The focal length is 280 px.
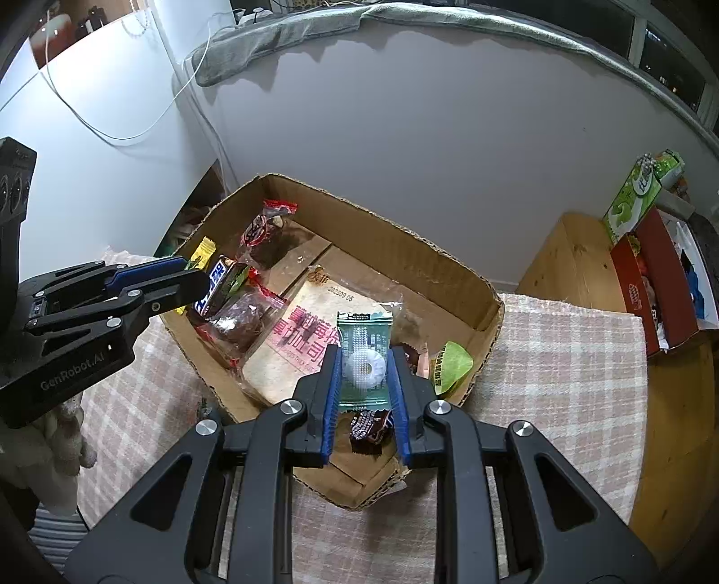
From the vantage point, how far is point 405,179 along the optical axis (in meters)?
0.643

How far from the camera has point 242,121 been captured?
550 millimetres

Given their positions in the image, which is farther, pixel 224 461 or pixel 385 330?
pixel 385 330

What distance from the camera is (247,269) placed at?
24.4cm

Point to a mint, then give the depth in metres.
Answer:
(365,369), 0.118 metres

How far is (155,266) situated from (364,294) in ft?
0.488

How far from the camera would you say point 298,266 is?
0.264m

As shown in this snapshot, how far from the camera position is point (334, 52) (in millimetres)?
386

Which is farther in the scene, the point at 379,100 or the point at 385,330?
the point at 379,100

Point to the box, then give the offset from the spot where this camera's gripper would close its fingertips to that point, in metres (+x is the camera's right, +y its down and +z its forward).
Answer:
(405, 252), offset (0.033, -0.061, 0.083)

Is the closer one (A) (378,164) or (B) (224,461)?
(B) (224,461)

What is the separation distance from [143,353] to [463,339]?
0.339 m

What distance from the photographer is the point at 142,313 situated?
0.096 m

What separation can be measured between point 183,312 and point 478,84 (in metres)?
0.588

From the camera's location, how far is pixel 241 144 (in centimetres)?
61.5

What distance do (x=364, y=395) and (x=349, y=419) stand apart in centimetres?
6.4

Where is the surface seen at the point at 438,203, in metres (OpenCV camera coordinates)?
(0.202, -0.211, 0.685)

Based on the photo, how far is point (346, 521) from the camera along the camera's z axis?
0.505 feet

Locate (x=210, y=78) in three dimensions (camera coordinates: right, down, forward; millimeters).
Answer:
(-340, -463, 425)
